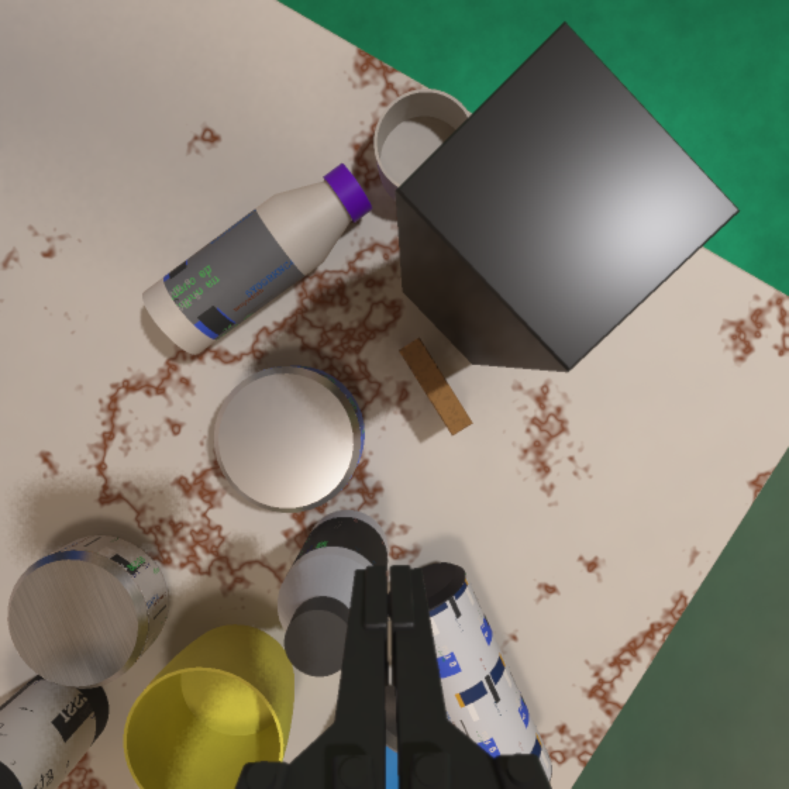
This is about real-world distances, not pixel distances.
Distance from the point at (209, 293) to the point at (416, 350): 0.116 m
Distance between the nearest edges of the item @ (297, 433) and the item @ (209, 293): 0.029 m
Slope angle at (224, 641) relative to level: 84°
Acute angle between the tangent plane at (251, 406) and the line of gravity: 90°
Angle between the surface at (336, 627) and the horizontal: 1°
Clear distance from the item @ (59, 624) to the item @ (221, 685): 0.016 m
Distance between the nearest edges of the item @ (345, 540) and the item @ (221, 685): 0.044 m
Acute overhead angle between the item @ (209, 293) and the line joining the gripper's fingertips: 34°
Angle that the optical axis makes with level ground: 86°
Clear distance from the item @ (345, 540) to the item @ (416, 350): 0.075 m
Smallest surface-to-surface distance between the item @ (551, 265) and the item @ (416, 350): 0.014 m
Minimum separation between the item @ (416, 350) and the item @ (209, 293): 0.067 m
